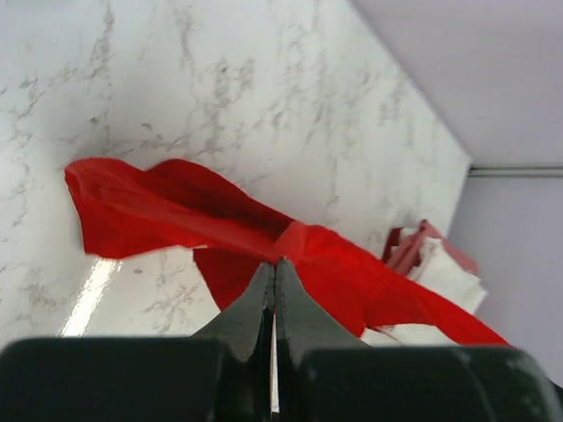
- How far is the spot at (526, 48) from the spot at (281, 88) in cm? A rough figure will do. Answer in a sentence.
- The actual distance between the spot at (526, 48) and the spot at (281, 88) is close to 42 cm.
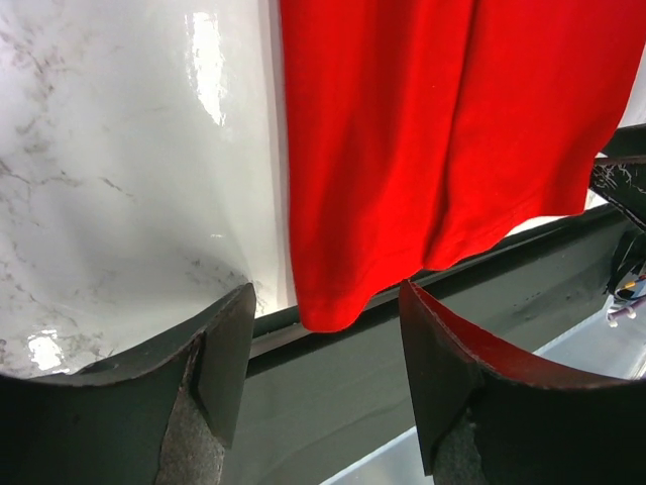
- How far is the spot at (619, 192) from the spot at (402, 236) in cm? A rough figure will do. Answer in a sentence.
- The actual distance between the spot at (619, 192) and the spot at (402, 236) is close to 14 cm.
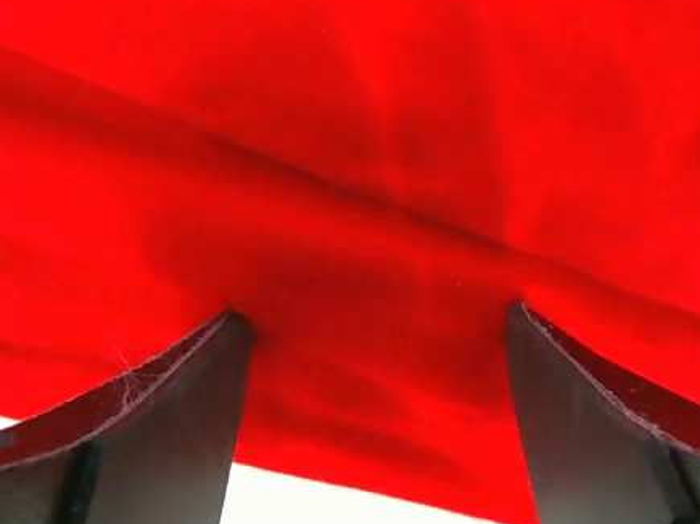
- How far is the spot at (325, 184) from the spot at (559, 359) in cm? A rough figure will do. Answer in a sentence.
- The actual distance between the spot at (325, 184) and the spot at (559, 359) is close to 6 cm.
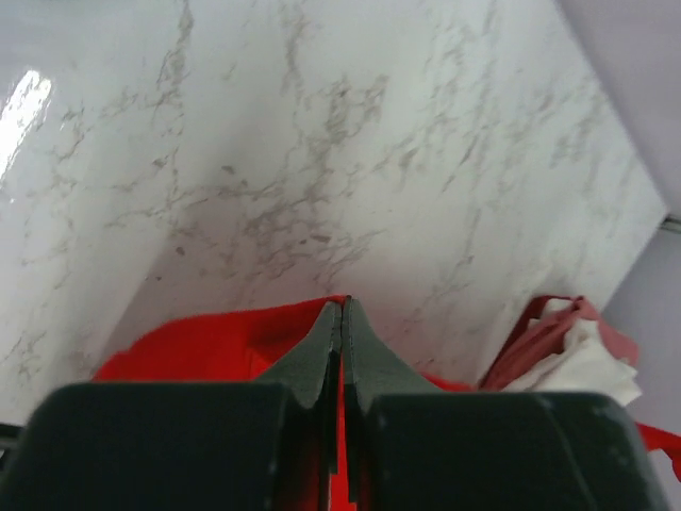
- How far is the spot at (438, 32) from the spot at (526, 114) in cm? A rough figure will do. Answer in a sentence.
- The actual distance between the spot at (438, 32) and the spot at (526, 114) is close to 18 cm.
